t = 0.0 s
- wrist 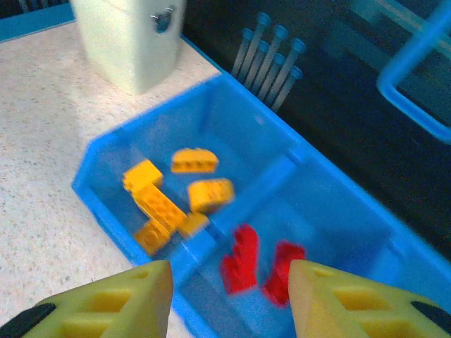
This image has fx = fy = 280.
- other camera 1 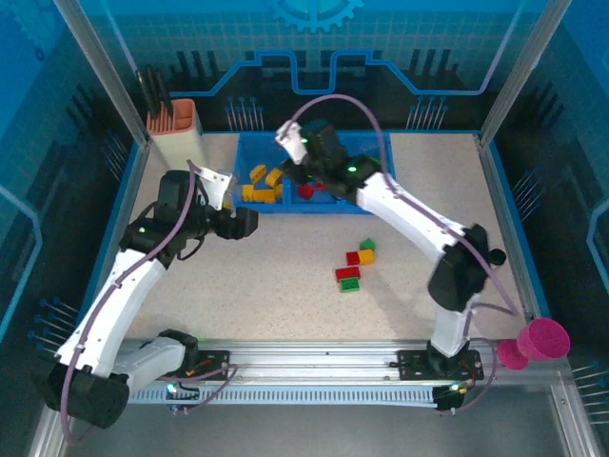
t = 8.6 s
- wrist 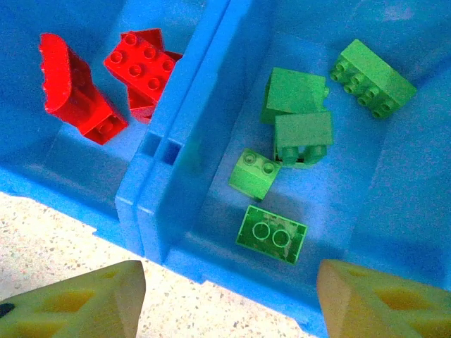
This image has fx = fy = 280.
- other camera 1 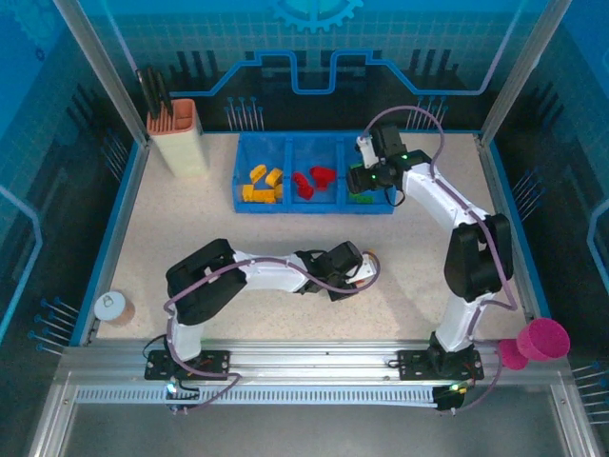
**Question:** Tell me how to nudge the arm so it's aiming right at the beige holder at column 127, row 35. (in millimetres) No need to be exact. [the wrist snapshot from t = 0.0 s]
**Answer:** 135 millimetres to the left, 74 millimetres up

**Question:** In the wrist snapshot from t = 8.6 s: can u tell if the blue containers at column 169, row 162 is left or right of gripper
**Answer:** left

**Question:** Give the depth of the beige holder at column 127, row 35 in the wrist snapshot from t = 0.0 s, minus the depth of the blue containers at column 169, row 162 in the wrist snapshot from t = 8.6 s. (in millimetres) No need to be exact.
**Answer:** 227 millimetres

